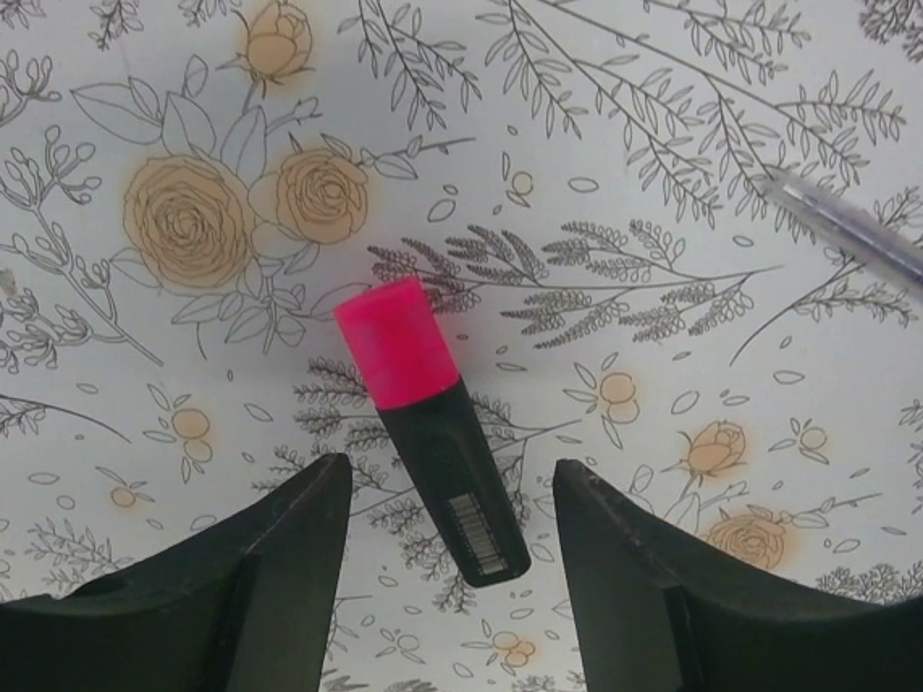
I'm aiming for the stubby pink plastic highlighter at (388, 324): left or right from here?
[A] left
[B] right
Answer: A
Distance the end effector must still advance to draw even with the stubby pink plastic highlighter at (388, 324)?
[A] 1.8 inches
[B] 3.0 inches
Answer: A
